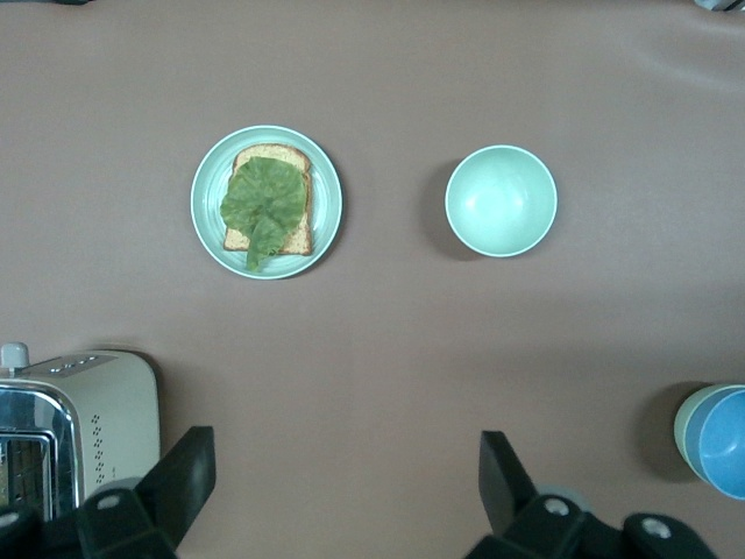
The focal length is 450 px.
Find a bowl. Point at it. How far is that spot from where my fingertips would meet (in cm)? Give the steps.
Where the fingertips would meet: at (347, 455), depth ≈ 16.4 cm
Bowl: at (501, 195), depth ≈ 59.0 cm
Ahead = object depth - fingertip depth = 59.0 - 16.4 = 42.6 cm
Right of the fingertips ≈ 17.4 cm
Down from the fingertips ≈ -17.9 cm
Total distance = √(ahead² + right² + down²) = √(42.6² + 17.4² + (-17.9)²) = 49.4 cm
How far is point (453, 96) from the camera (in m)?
0.60
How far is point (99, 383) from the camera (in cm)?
51.1
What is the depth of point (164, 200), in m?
0.62
